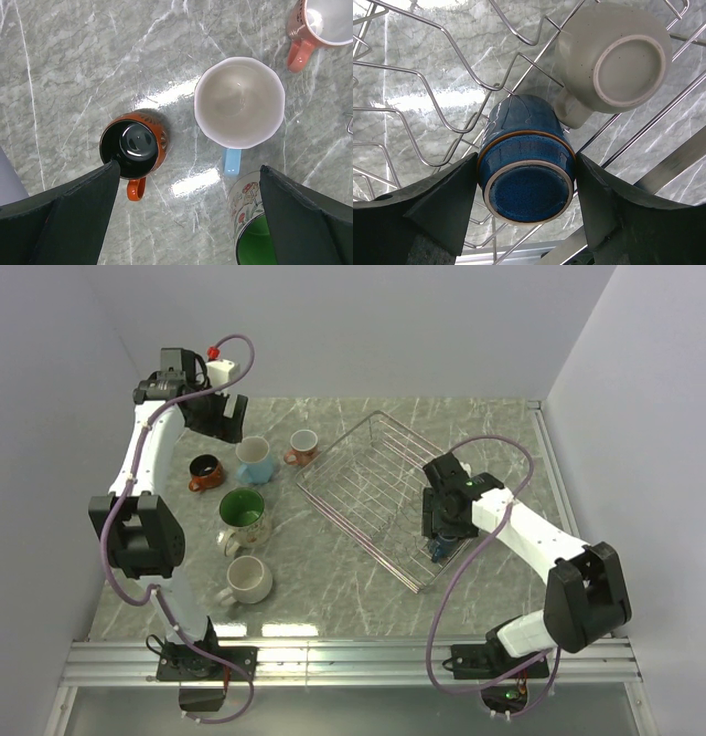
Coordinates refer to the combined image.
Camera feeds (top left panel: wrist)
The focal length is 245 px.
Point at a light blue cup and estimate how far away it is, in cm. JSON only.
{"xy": [240, 102], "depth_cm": 32.6}
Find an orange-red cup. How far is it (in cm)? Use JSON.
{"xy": [132, 146], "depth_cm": 33.2}
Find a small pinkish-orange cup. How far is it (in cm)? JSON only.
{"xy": [333, 15], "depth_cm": 28.2}
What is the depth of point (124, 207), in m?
0.37
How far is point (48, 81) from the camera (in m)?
0.33
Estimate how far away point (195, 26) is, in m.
0.31
